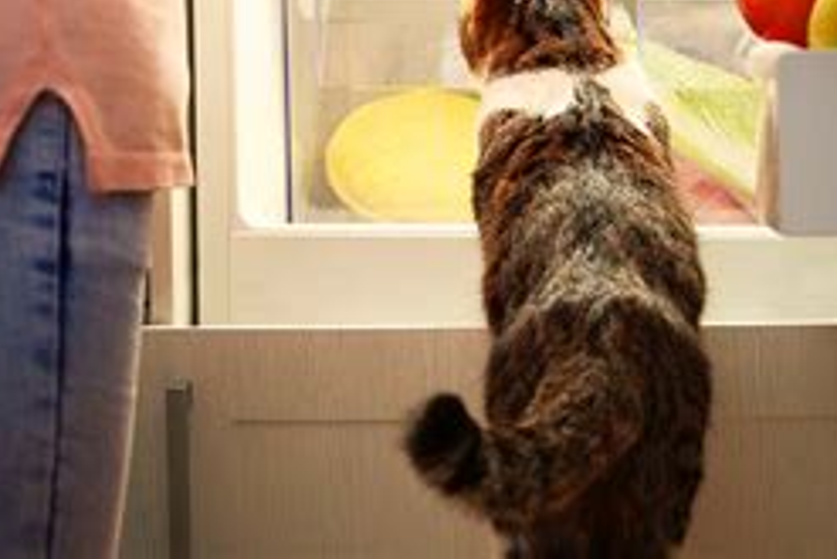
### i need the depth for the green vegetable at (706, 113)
3015 mm

